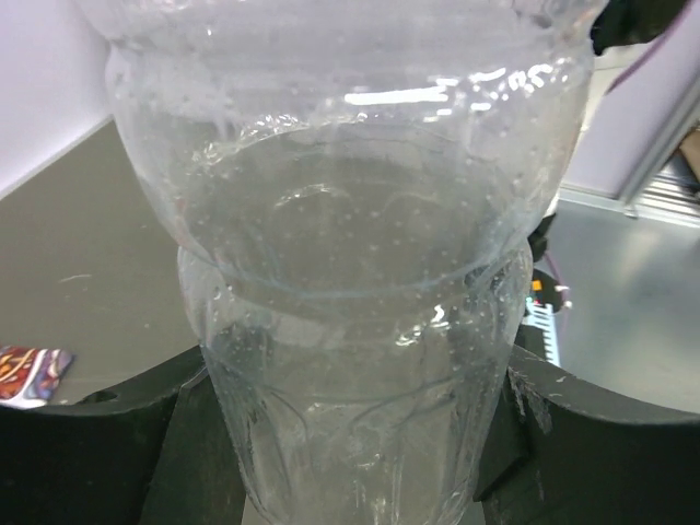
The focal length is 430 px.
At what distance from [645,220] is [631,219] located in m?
0.028

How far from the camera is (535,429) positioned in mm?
79

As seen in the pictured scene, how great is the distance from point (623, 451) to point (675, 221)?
94.5 centimetres

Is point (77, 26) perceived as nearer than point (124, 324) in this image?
No

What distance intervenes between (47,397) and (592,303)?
0.699 m

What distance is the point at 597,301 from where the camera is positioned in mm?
632

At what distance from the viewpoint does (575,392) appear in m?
0.079

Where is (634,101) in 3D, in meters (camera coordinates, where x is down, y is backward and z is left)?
(-0.272, -0.710, -0.470)

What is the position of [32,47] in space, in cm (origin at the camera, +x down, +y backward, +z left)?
(-34.3, -67.3, 51.5)

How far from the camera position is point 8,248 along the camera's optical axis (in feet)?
1.894

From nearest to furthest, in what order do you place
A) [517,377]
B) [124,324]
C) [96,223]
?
[517,377] < [124,324] < [96,223]

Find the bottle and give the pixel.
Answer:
[361, 273]

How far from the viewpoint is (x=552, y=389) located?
3.14 inches

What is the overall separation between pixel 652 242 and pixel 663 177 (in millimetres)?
260

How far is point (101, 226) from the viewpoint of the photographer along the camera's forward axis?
62.6cm

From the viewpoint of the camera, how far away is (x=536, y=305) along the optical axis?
1.978 feet

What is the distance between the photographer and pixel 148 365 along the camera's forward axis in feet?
1.568

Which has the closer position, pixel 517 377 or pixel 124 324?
pixel 517 377
